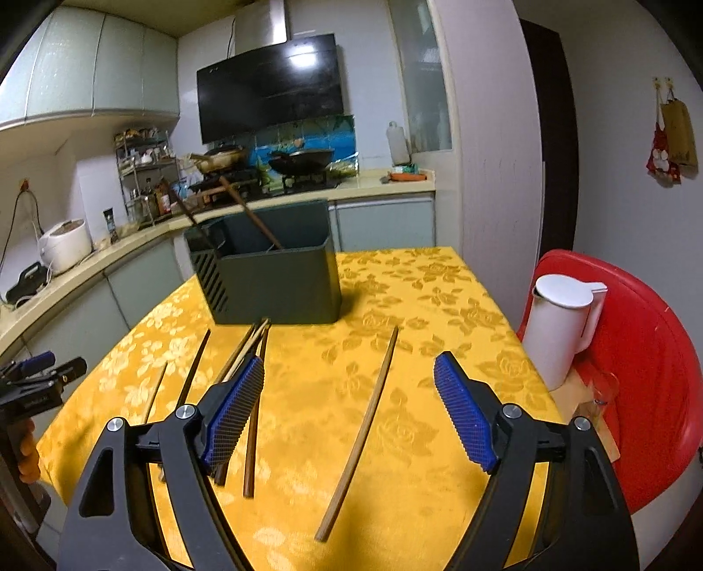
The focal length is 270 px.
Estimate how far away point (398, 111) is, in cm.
127.7
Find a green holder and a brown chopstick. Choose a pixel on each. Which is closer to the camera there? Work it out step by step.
Green holder: at (281, 281), depth ~ 34.9 cm
Brown chopstick: at (360, 435), depth ~ 21.1 cm
Comparison: 21.1 < 34.9
Closer: brown chopstick
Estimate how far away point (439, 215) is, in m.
0.952
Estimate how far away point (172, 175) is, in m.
1.372
